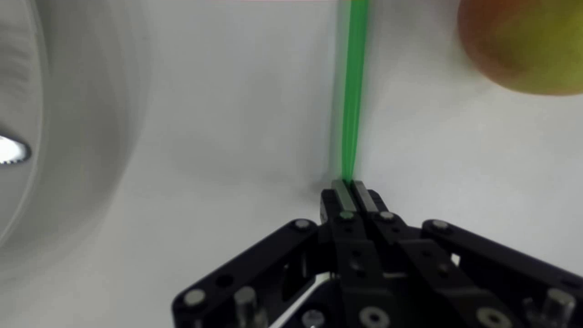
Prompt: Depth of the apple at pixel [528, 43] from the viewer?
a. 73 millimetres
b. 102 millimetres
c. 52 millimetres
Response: b. 102 millimetres

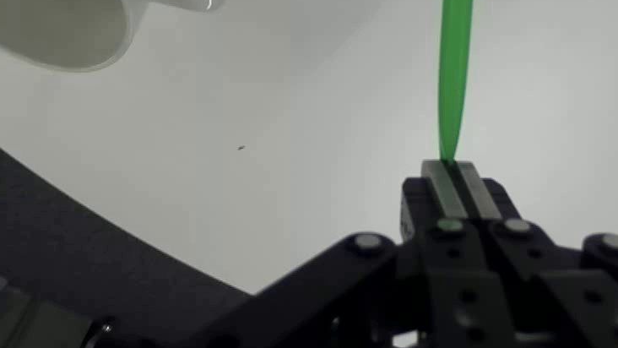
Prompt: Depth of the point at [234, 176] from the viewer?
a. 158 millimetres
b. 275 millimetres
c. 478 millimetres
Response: c. 478 millimetres

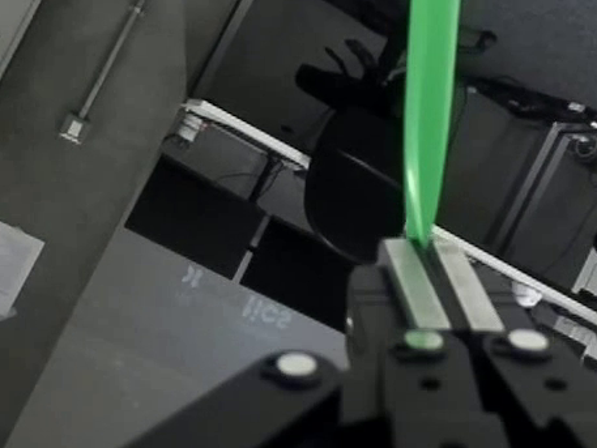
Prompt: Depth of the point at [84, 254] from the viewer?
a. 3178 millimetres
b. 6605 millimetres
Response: a. 3178 millimetres

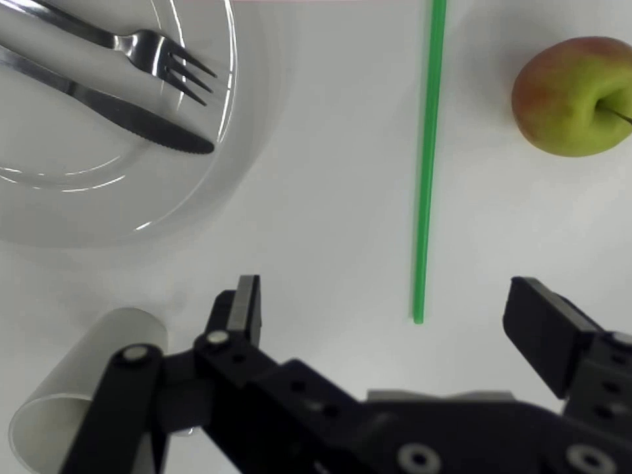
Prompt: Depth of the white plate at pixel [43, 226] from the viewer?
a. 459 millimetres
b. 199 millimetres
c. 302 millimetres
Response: c. 302 millimetres

